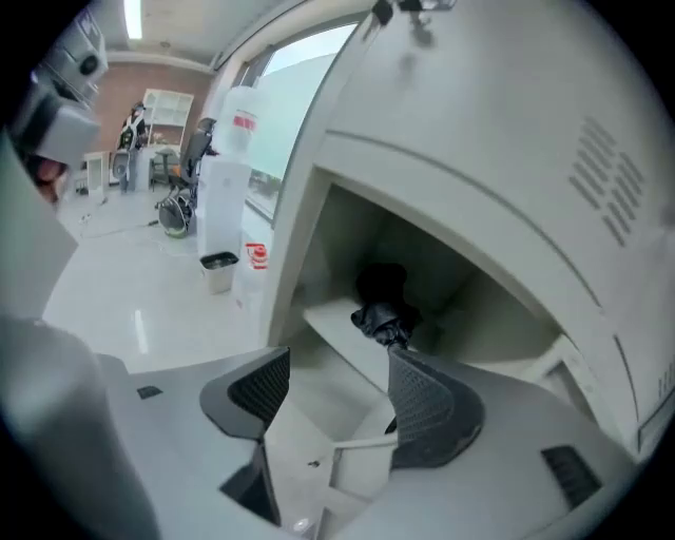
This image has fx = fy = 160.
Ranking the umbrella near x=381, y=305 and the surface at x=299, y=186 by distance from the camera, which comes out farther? The more distant is the umbrella near x=381, y=305.
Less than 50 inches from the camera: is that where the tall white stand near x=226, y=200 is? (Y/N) Y
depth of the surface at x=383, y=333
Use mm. Approximately 245 millimeters.
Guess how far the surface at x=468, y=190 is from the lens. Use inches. The depth is 2.7 inches.
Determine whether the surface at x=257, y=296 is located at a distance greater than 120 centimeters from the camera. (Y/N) N
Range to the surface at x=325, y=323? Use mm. The depth is 251 millimeters.
